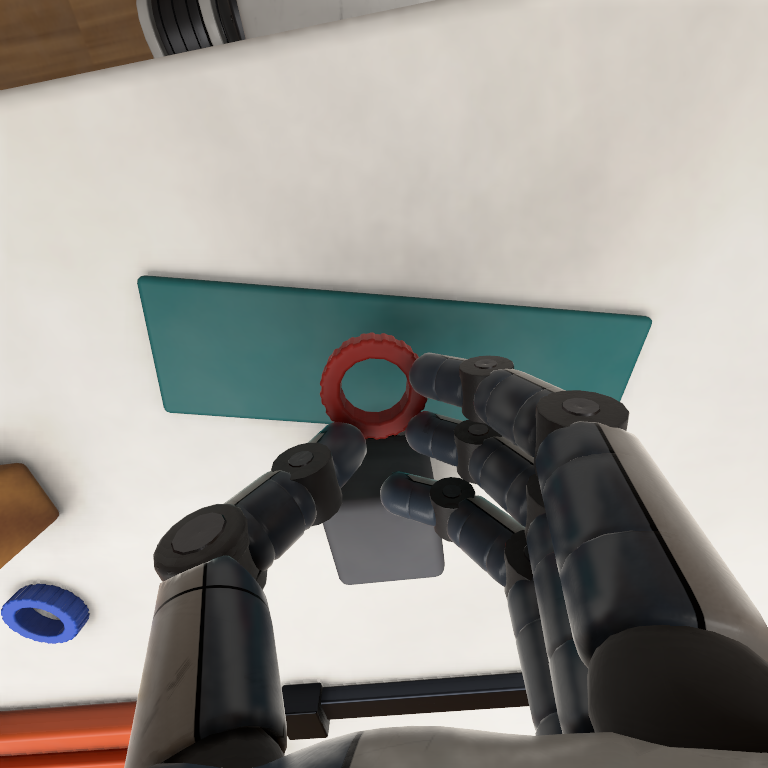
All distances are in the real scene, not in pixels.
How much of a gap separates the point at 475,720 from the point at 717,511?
32.8 centimetres

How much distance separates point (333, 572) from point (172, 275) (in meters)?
0.24

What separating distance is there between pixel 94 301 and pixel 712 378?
0.35 metres

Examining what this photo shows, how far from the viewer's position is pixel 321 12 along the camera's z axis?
29.3 centimetres

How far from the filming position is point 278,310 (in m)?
0.18

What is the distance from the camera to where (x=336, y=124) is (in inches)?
5.96

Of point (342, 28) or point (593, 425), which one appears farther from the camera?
point (342, 28)

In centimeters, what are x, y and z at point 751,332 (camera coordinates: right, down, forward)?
(20.3, -2.8, 18.9)

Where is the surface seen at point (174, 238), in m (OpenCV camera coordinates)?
(-0.105, -0.073, 0.171)

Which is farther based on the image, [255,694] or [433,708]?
[433,708]

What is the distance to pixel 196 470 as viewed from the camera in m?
0.23

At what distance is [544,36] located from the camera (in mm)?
139

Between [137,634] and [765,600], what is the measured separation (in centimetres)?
54.0

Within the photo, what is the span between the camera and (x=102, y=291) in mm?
182

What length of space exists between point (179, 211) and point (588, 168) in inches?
7.66

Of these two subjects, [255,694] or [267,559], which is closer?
[255,694]

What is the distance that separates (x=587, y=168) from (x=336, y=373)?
150 mm

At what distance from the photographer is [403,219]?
0.17 metres

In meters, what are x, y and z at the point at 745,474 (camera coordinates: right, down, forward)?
(0.243, 0.061, 0.229)

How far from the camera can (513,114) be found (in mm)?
150

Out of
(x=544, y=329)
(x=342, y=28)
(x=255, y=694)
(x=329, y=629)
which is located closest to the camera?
(x=255, y=694)

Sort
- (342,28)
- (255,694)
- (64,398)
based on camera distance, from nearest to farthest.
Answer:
(255,694), (342,28), (64,398)

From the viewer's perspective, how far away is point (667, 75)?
14.4 cm
